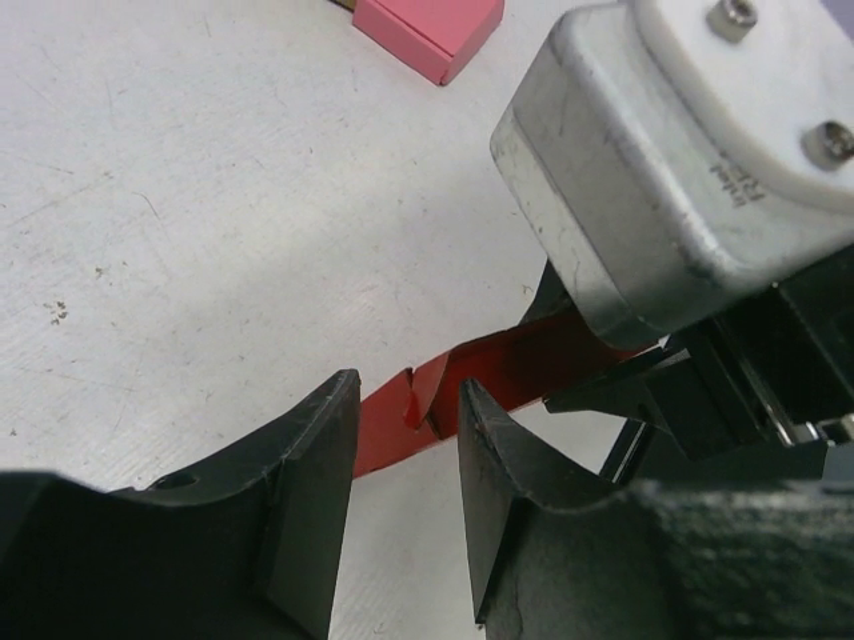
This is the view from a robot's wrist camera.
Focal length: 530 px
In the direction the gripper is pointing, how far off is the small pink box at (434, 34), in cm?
33.0 cm
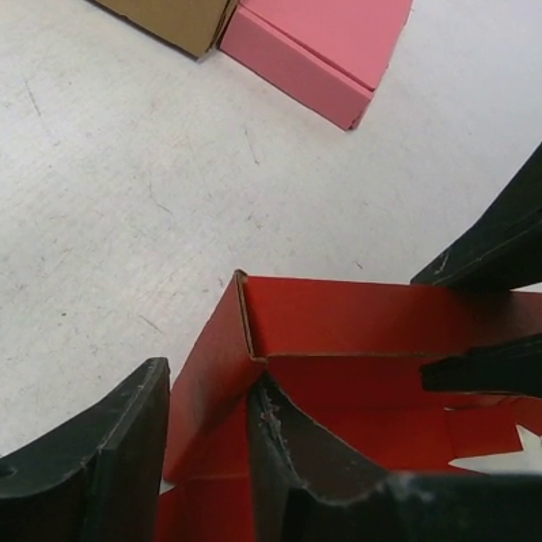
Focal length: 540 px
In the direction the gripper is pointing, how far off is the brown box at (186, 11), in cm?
18.4 cm
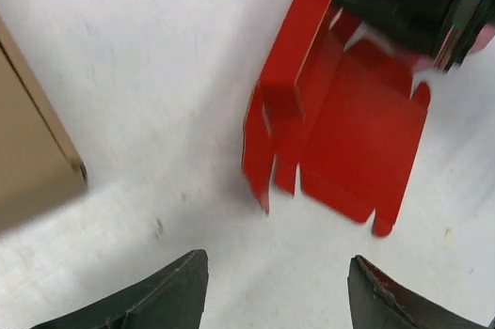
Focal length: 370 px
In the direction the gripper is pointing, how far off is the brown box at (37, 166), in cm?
3.4 cm
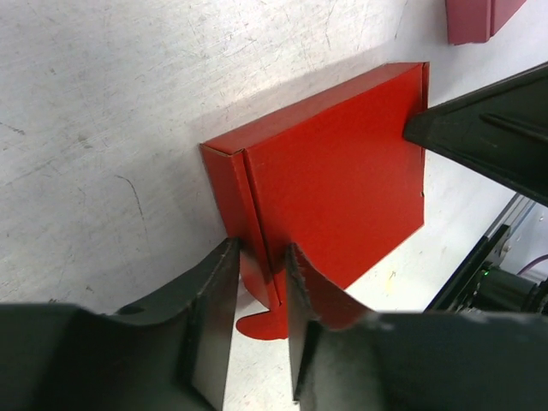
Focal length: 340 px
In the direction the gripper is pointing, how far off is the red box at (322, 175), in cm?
2.7 cm
